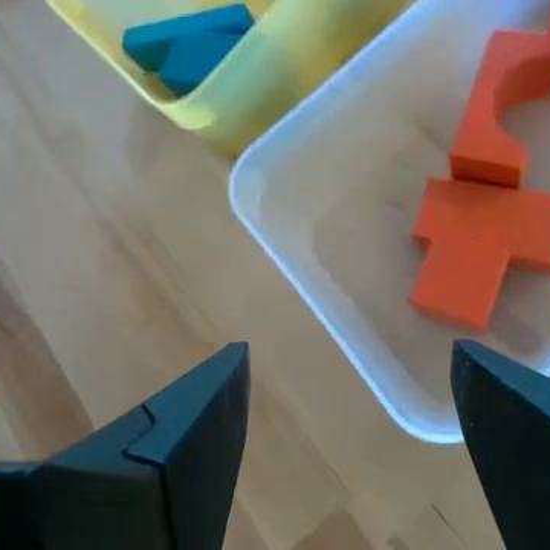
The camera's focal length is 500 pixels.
Along the gripper's pointing direction, would the red-orange block located at (521, 58) lie beyond a 0.2 m advance?
Nope.
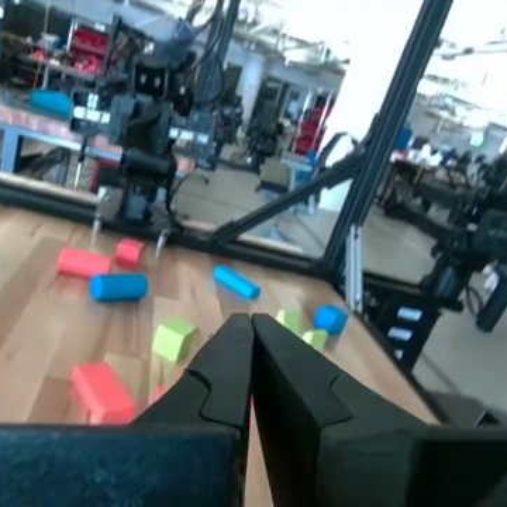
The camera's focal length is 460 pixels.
Along the gripper's pointing direction, would the red block located at (102, 392) lie beyond a 0.4 m advance?
Nope.
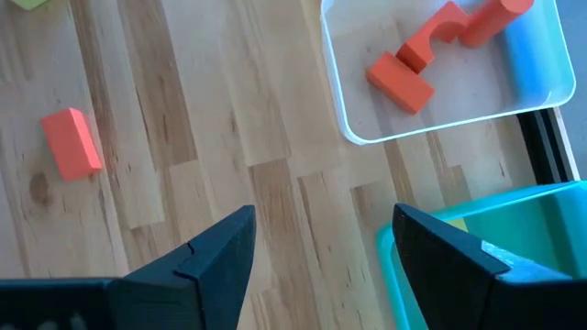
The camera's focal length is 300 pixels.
Along the gripper's pointing direction, would the red block located at (443, 27) lie beyond a 0.1 m advance?
Yep.
